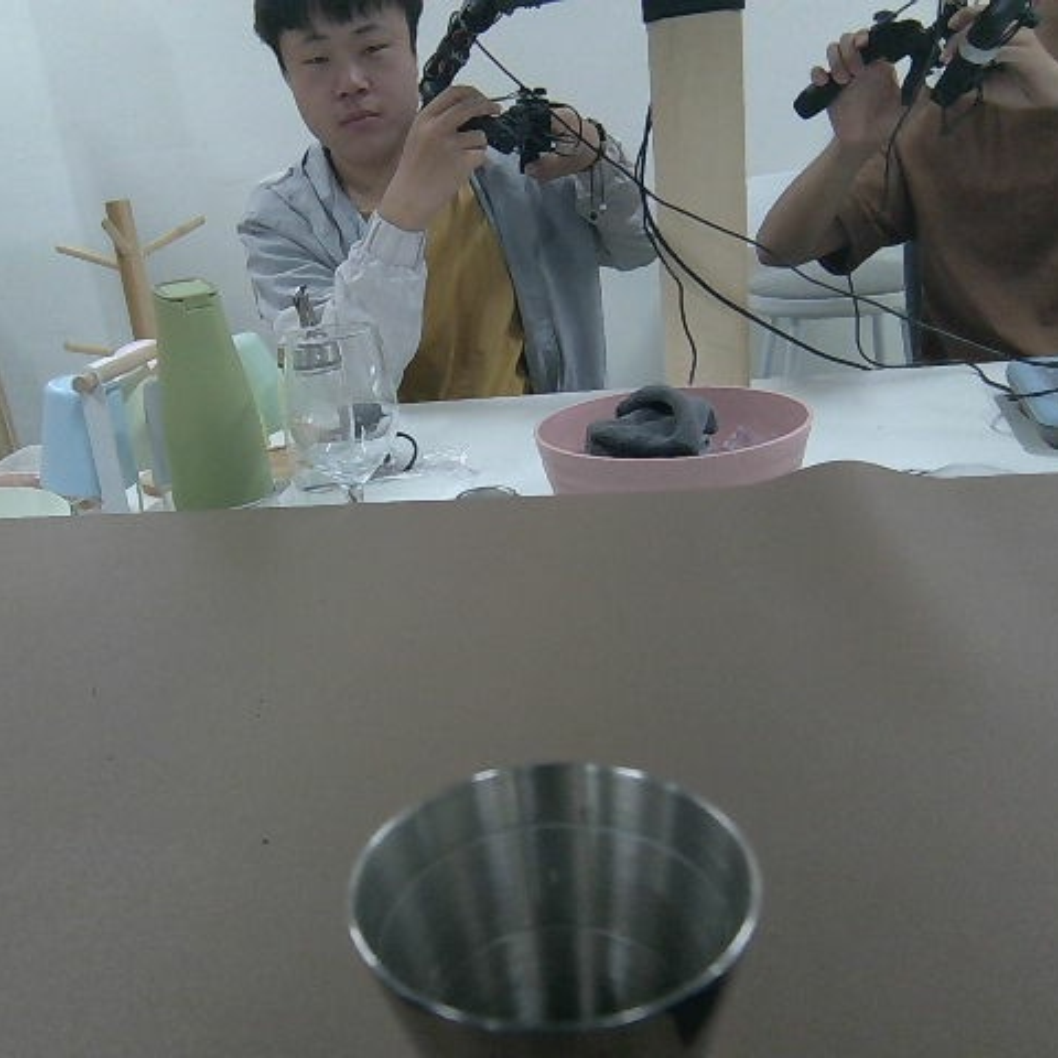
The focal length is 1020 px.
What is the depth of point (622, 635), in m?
0.42
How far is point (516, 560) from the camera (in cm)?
50.9
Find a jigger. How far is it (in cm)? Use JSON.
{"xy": [549, 909], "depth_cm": 14.2}
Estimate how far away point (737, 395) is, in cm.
80.1
